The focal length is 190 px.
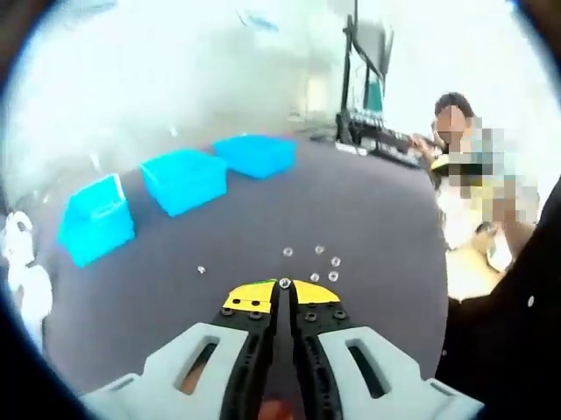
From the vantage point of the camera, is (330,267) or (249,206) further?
(249,206)

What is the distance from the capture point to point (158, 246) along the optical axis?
18.3 cm

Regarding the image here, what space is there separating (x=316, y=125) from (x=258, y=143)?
32.81 inches

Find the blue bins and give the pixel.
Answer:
(184,179)

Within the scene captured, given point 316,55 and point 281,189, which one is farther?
point 316,55

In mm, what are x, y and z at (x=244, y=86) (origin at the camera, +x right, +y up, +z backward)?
(-160, 457, -614)

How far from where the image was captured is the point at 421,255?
0.200 m

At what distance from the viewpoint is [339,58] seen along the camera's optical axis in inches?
42.01

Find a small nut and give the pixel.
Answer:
[284, 283]

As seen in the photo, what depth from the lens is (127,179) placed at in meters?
0.334

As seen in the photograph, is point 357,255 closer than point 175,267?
No

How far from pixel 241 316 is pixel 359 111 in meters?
0.783

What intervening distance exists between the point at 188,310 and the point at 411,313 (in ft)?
0.686

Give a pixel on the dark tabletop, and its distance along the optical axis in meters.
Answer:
(368, 210), 0.289 meters

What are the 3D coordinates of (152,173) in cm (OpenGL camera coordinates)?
(-26.5, 5.8, -29.9)

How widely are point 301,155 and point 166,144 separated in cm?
42.1

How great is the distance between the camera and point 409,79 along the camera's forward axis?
2.047 m

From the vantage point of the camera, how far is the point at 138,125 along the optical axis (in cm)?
36.8

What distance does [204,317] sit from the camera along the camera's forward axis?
0.405ft

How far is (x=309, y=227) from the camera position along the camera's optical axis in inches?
9.55
